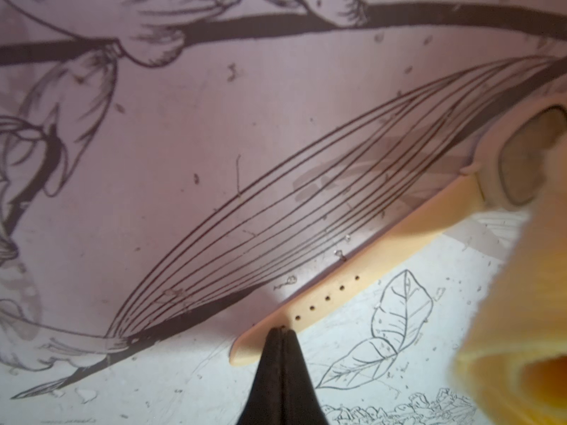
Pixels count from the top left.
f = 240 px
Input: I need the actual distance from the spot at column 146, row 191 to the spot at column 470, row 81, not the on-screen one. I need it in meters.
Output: Between the spot at column 146, row 191 and the spot at column 470, row 81, the distance is 0.109 m.
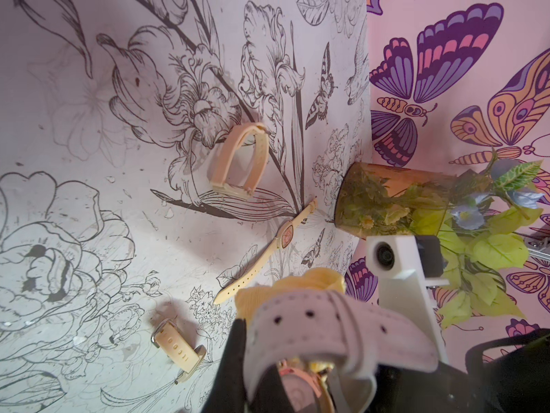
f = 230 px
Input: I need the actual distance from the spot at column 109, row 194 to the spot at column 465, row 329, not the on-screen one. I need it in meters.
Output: Between the spot at column 109, row 194 and the spot at column 465, row 329, the distance is 0.849 m.
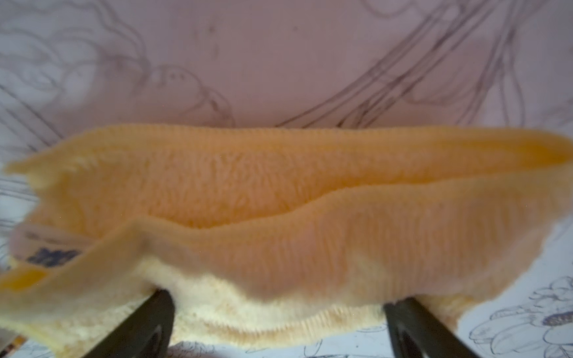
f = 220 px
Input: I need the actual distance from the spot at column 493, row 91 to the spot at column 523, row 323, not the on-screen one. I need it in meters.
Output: Between the spot at column 493, row 91 and the spot at column 523, row 323, the distance is 0.146 m.
